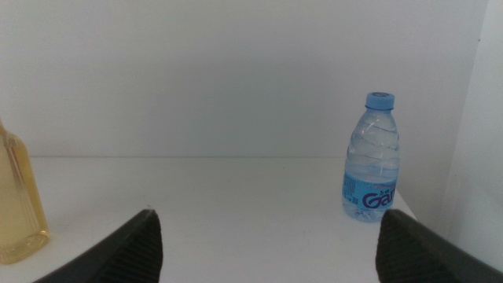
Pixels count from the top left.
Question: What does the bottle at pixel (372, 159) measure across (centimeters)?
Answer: 6

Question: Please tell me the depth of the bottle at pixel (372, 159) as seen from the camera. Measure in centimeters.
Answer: 44

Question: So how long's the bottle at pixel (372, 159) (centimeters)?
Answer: 16

